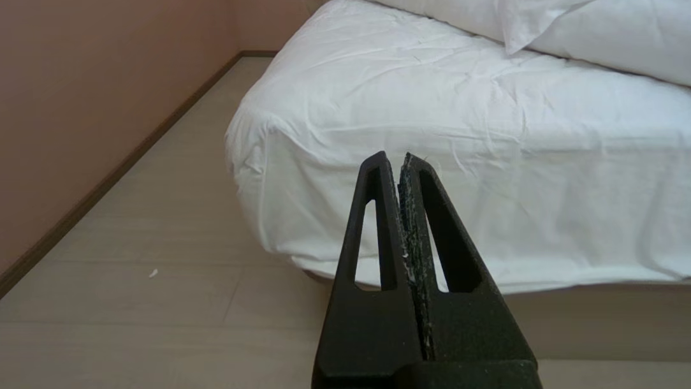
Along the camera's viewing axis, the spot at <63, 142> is 4.1 ft out.
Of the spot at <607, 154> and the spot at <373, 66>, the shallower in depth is the spot at <607, 154>.
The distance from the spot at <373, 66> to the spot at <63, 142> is 3.5 ft.
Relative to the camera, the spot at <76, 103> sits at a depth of 4.2 ft.
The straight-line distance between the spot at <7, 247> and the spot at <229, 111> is 3.6 ft.
